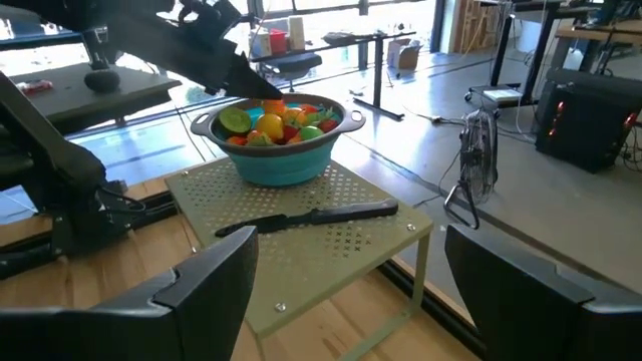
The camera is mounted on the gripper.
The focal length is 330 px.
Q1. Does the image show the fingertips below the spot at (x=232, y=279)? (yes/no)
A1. no

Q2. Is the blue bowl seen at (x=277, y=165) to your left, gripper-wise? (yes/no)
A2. yes

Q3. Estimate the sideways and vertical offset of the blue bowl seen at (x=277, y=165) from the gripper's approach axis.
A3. 0.073 meters left; 0.070 meters down

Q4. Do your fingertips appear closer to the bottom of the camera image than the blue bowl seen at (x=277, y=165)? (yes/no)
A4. yes

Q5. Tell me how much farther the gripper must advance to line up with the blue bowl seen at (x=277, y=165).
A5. 0.288 meters

